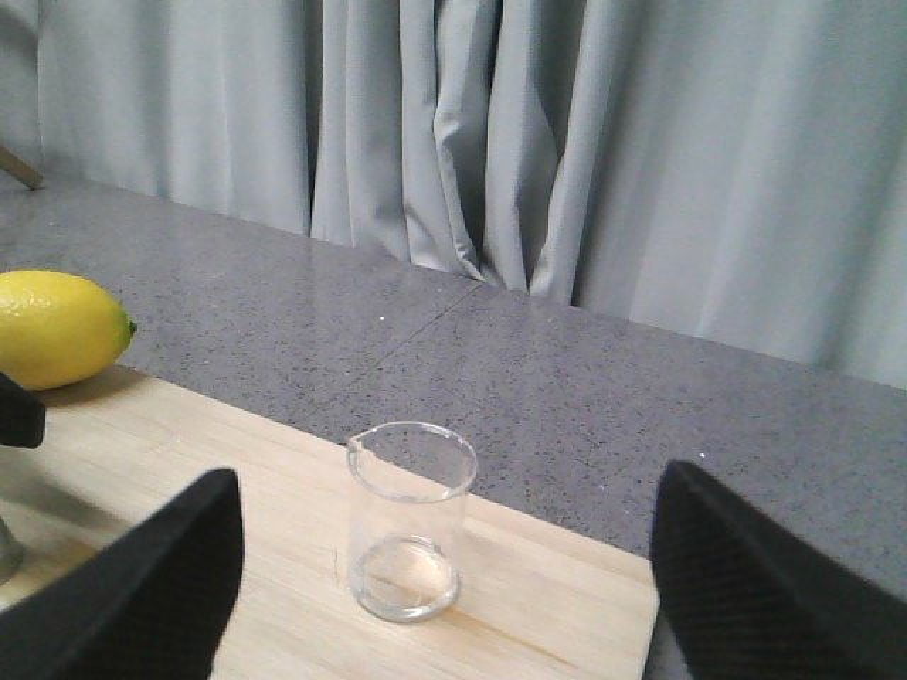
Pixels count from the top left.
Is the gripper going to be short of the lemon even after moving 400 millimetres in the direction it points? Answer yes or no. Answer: no
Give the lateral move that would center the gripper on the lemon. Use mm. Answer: left by 198 millimetres
